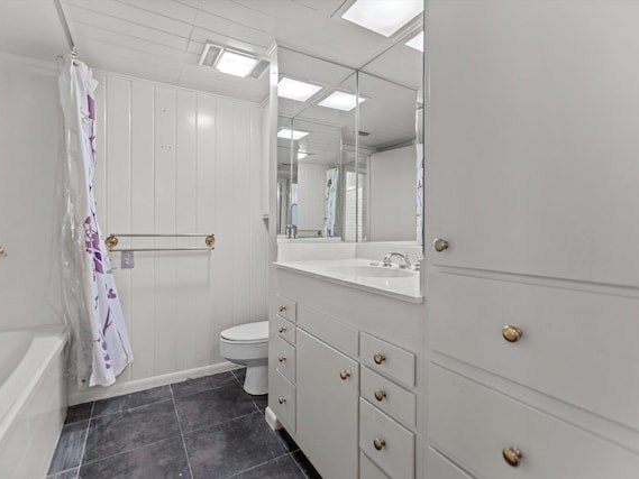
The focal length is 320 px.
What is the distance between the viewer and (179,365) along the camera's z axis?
8.05 ft

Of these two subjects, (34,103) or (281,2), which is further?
(34,103)

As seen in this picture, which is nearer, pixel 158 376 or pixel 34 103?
pixel 34 103

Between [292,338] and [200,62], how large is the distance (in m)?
1.79

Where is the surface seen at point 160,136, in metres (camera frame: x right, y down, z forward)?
(-1.15, -0.75, 2.35)

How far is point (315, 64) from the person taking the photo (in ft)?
6.59

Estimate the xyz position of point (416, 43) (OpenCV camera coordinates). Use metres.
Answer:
(0.50, -1.02, 1.63)

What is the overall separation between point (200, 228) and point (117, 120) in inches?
35.6

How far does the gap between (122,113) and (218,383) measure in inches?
80.2

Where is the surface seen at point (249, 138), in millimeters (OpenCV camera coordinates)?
(-574, -840, 2667)

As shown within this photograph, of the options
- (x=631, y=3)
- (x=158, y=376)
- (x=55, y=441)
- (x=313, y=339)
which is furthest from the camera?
(x=158, y=376)

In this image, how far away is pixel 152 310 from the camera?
2.37 meters

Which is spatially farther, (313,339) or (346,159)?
(346,159)

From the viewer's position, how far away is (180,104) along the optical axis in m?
2.41

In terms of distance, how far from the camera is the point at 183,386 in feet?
7.74

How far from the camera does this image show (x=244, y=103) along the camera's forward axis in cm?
263

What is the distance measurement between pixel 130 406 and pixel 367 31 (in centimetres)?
267

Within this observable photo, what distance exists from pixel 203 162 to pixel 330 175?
3.39 feet

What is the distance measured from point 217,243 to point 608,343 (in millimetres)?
2444

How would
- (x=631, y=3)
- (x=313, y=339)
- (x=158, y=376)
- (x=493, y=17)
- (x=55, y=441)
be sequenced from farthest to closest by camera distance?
(x=158, y=376)
(x=55, y=441)
(x=313, y=339)
(x=493, y=17)
(x=631, y=3)

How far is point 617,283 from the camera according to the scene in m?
0.51

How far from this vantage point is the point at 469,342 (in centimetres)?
75

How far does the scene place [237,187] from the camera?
2.64m
